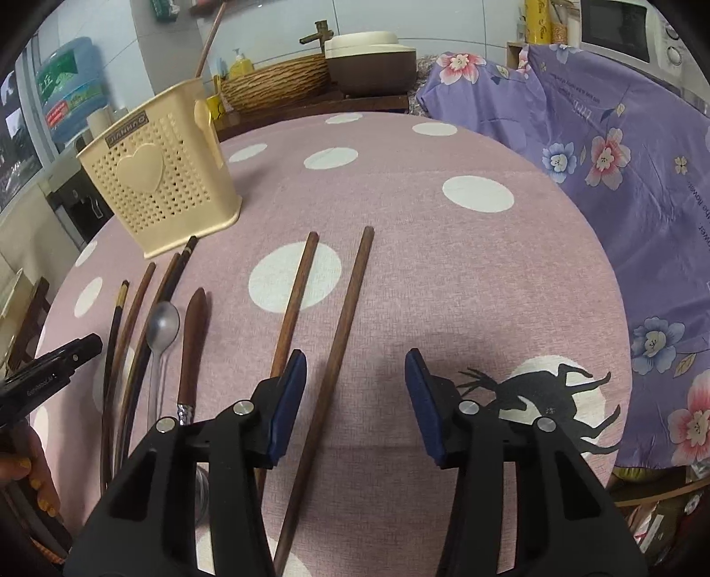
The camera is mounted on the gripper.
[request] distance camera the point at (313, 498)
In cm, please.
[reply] about 10.0 cm
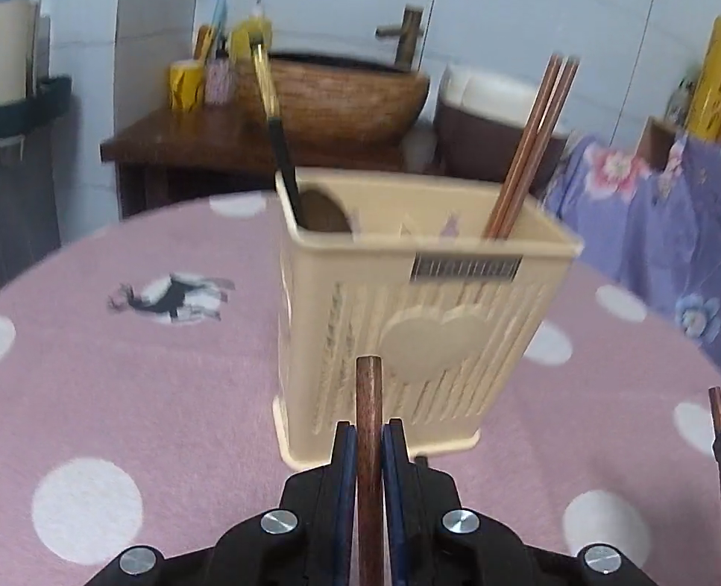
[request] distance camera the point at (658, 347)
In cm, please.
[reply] about 43.6 cm
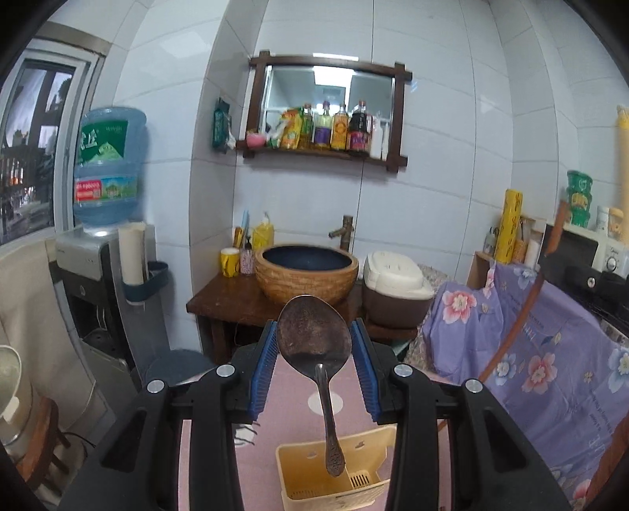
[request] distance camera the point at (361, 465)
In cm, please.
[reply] about 24.4 cm
